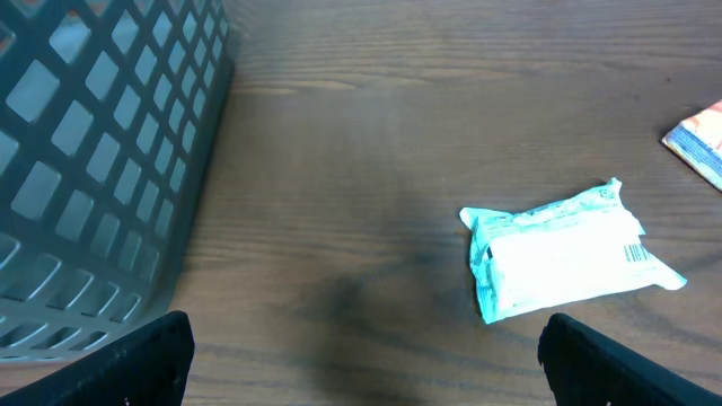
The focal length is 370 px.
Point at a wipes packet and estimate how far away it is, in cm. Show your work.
Pixel: (557, 254)
Edge pixels: (563, 201), (583, 299)
Size in the image = sqrt((583 - 563)^2 + (299 - 201)^2) = 100 px
Real size ≈ 6.7 cm
Distance = focal length * real size / size in the image = 370 * 6.7 / 100 = 24.8 cm
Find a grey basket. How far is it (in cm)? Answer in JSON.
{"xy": [116, 67], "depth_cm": 19.9}
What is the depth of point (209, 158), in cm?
34.0
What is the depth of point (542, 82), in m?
0.34
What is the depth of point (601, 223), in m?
0.24
